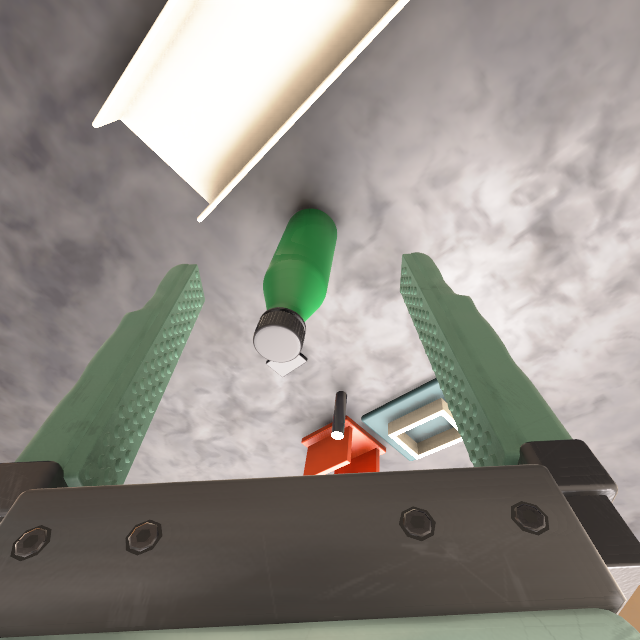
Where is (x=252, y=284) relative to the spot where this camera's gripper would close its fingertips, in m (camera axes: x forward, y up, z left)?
(0.191, 0.014, 0.051)

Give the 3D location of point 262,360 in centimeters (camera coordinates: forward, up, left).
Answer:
(41.0, -4.1, 5.8)

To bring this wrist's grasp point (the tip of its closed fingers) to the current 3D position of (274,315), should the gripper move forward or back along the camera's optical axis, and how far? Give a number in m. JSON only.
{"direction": "forward", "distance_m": 0.042}

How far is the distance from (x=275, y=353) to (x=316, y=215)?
0.420 feet

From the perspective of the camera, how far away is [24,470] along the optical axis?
75 mm

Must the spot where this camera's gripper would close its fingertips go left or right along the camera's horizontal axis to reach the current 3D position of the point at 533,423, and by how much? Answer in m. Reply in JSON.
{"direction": "right", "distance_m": 0.051}

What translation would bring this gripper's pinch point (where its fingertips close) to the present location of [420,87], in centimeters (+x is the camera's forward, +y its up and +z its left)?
(8.9, 12.8, -7.1)

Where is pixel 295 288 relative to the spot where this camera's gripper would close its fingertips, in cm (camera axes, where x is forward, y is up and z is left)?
(6.2, 0.0, 0.6)

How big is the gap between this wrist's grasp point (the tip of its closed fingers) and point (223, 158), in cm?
17.1

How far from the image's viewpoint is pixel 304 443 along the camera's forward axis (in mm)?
469

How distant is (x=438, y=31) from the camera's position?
9.39 inches

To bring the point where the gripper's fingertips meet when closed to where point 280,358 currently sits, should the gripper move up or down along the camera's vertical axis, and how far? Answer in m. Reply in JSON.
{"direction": "down", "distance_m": 0.038}

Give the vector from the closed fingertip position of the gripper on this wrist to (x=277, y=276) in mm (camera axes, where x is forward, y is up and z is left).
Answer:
(70, 8, 17)

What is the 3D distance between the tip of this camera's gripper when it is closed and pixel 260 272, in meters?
0.19

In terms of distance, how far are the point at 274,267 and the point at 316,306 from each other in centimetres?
3.4

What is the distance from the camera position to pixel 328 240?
283 mm

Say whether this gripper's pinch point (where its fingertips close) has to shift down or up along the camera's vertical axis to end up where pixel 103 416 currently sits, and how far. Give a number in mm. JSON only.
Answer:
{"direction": "down", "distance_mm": 39}

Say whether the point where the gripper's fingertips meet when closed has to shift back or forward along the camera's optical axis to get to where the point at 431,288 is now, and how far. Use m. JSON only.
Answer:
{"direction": "back", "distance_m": 0.032}

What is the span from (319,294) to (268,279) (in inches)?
1.24

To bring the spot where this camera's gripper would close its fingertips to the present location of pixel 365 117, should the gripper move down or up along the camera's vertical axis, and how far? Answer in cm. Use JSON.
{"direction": "up", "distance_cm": 11.6}
